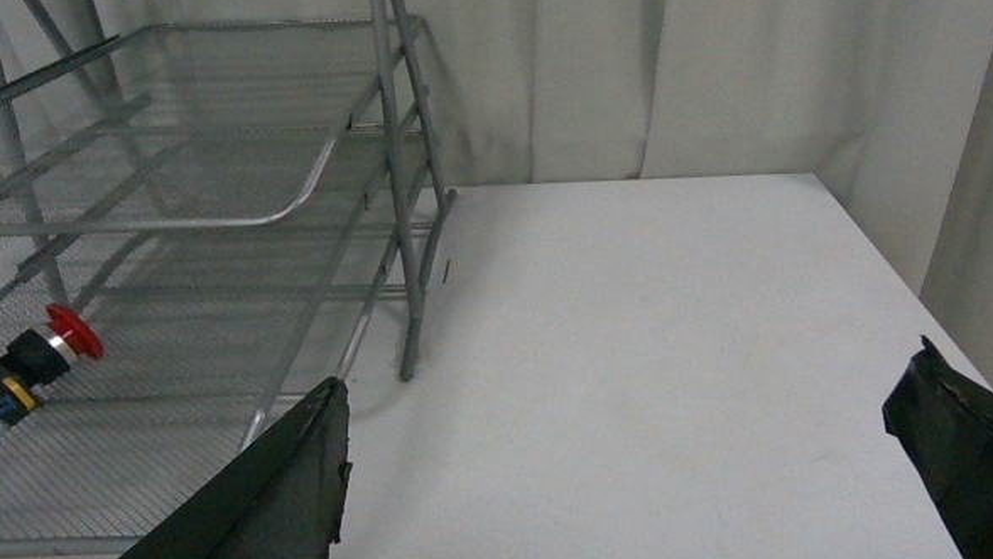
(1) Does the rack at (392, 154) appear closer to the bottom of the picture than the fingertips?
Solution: No.
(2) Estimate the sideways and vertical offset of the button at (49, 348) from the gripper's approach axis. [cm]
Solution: Left 26 cm and down 16 cm.
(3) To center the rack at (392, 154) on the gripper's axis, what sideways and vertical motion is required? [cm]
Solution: Left 12 cm and down 13 cm.
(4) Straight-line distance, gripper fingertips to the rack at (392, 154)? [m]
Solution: Around 0.41 m.
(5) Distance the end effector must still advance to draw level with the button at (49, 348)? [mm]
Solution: Around 192 mm.
